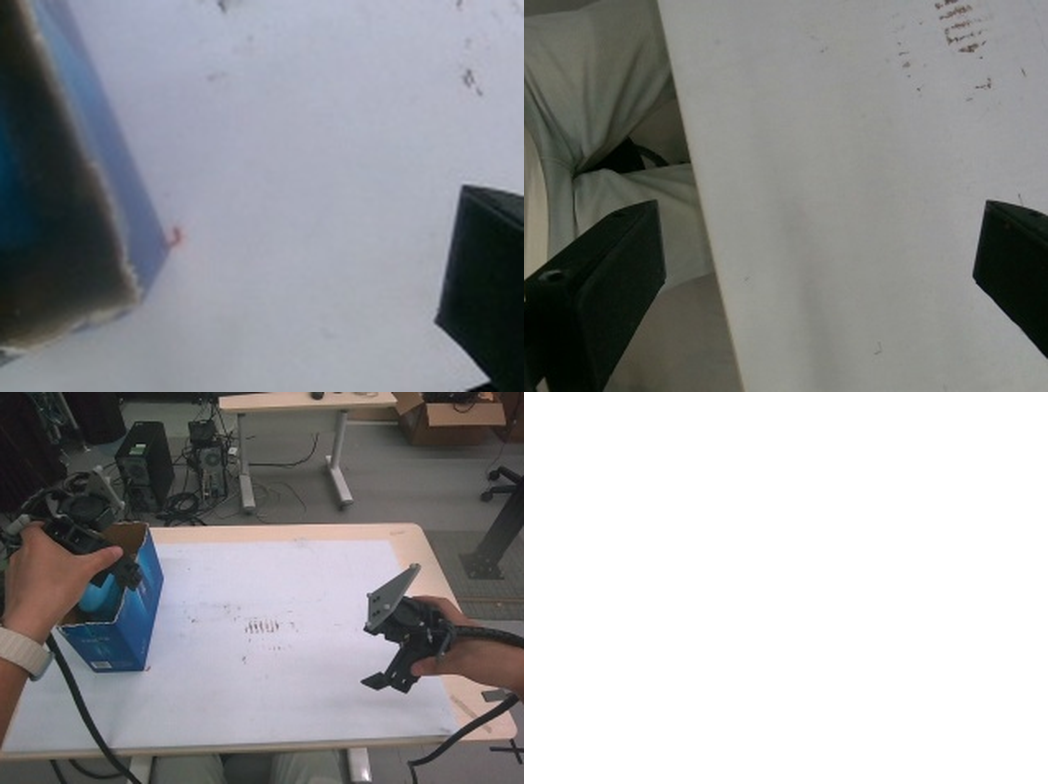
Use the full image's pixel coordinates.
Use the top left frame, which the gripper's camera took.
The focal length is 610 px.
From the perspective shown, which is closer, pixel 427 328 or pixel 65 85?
pixel 65 85

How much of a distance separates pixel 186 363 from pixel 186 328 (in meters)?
0.020

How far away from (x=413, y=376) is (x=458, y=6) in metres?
0.211

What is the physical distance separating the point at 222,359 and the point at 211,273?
0.051 m

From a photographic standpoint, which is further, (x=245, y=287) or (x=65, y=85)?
(x=245, y=287)

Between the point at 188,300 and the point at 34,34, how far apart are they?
207 mm

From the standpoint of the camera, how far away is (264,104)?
35.5 centimetres

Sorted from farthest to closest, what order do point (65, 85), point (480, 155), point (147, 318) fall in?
point (480, 155), point (147, 318), point (65, 85)

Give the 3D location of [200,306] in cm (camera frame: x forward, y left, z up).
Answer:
(35.2, 3.6, -6.4)

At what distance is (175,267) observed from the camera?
1.145 feet

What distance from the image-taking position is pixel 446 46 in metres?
0.368

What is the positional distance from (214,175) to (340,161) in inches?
2.83

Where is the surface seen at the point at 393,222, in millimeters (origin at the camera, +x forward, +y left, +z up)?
(365, -72, -15)

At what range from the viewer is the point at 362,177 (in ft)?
1.190

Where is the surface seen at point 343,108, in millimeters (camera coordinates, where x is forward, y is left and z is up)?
(360, -44, 50)

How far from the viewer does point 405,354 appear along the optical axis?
0.368 meters

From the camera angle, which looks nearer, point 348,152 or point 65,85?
point 65,85

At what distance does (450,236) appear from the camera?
36.9 centimetres

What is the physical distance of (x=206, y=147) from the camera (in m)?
0.350

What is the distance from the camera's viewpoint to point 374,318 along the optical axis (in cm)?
36.5

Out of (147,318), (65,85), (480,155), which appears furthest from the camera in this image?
(480,155)

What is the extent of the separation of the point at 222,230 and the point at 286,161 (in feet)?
0.178

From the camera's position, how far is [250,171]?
0.354 metres
